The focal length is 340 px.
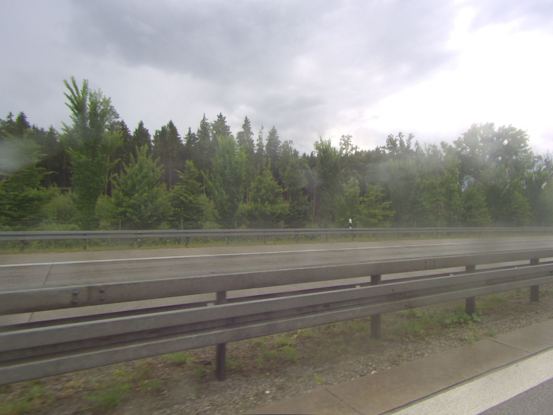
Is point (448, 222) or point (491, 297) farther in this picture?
point (448, 222)

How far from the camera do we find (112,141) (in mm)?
16541

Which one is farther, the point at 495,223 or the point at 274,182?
the point at 495,223

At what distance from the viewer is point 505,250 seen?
18.1ft

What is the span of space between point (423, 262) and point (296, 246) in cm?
1056

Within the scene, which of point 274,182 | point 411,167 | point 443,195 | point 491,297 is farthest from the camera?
point 443,195

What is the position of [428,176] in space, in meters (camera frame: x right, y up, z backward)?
(13.61, 2.70, -30.47)

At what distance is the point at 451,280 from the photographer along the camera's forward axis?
14.4ft

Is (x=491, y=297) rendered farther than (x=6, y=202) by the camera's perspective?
No

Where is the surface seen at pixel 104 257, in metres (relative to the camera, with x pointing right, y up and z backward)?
(-5.59, -1.58, -11.13)

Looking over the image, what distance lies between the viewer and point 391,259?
4.22 m

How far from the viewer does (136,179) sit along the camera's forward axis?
1707 cm

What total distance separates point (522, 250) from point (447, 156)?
2852cm

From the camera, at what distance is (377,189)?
26.5 meters

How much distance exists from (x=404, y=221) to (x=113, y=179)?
22.4 m

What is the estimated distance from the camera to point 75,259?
1040 centimetres

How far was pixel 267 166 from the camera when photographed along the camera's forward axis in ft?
70.8

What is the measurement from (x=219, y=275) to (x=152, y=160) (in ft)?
53.0

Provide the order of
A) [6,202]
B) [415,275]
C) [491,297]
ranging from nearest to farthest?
[415,275] < [491,297] < [6,202]

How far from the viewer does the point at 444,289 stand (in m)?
4.43

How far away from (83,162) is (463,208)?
3048 centimetres

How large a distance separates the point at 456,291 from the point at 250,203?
16.8 metres

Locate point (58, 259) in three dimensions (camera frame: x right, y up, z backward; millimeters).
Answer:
(-6632, -1532, -10425)
